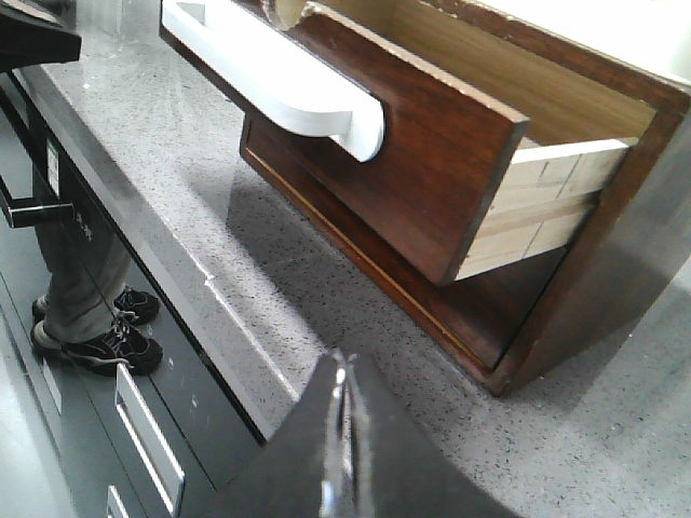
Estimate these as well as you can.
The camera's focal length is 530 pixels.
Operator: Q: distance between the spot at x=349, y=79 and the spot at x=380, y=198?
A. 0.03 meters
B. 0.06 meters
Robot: B.
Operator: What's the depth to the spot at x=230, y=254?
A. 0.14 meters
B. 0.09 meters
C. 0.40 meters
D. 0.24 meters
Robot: C.
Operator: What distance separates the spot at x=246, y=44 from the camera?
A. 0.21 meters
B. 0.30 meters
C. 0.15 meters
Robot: B.
